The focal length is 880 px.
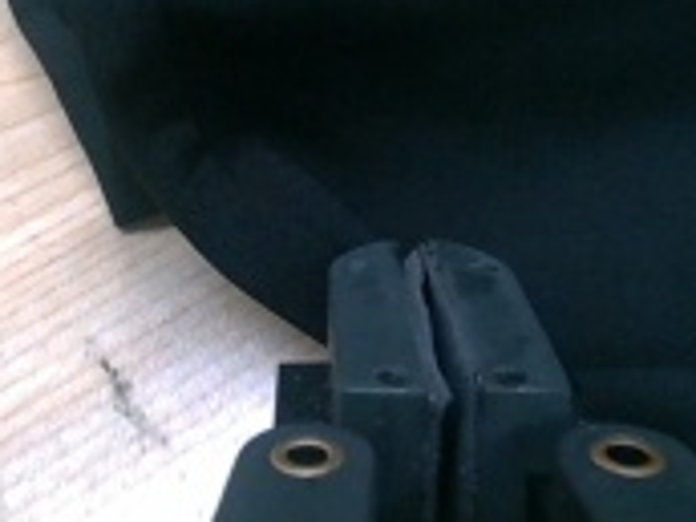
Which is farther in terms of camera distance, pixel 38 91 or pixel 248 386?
pixel 38 91

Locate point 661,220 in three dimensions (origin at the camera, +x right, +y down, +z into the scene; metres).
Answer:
(0.042, -0.005, 0.120)

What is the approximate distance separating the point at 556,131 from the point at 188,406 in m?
0.066

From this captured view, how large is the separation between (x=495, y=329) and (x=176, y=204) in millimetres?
47

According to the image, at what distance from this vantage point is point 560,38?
13.5 centimetres

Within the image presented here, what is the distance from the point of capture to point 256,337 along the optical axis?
0.113 meters

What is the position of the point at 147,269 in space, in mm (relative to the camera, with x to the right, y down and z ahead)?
(-29, 1, 128)

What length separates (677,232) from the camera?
11.9cm

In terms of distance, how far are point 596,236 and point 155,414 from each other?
0.065 metres

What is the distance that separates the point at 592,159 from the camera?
0.420 ft

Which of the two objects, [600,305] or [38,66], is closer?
[600,305]

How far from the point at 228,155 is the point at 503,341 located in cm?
5.2

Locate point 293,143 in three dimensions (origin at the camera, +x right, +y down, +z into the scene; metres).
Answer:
(-0.008, -0.017, 0.129)

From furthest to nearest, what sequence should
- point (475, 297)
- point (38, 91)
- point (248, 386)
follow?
point (38, 91)
point (248, 386)
point (475, 297)

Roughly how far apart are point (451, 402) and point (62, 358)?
6.5 centimetres

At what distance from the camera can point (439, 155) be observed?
12.9 centimetres

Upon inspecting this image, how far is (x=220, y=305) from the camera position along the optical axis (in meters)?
0.118

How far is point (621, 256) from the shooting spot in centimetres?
11.7

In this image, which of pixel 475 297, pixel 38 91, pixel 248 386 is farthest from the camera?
pixel 38 91

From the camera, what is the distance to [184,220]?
4.50 inches

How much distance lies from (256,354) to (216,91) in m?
0.041

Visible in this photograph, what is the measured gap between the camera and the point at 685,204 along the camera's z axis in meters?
0.122

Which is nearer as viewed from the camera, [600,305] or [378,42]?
[600,305]
